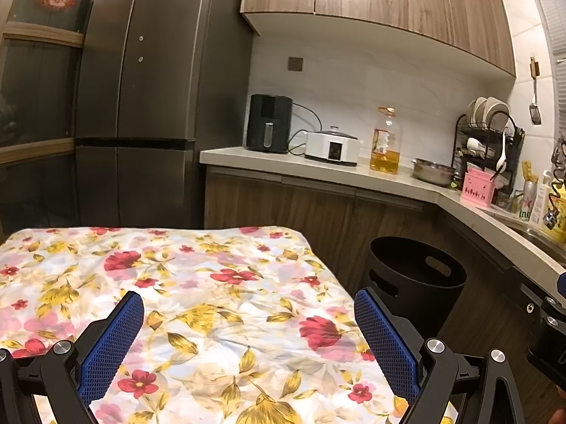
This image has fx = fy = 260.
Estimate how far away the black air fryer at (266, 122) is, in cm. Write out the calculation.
True size ≈ 21.5 cm
Edges: (248, 121), (290, 125)
Size in pixels = √((290 - 248)² + (125 - 121)²) = 42 px
Depth = focal length · true size / size in pixels = 260 · 21.5 / 42 = 133.1 cm
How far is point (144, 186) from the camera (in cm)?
102.2
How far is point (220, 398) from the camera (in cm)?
22.9
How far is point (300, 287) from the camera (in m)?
0.46
